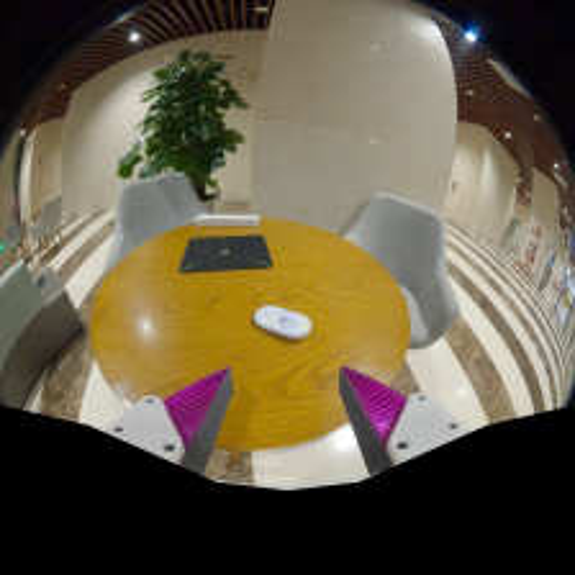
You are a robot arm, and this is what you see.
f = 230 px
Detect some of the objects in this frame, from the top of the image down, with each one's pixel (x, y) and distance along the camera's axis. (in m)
1. grey chair: [155, 206], 1.126 m
2. white rectangular box: [206, 219], 0.765 m
3. grey chair: [406, 237], 1.141 m
4. black mouse pad: [234, 252], 0.624 m

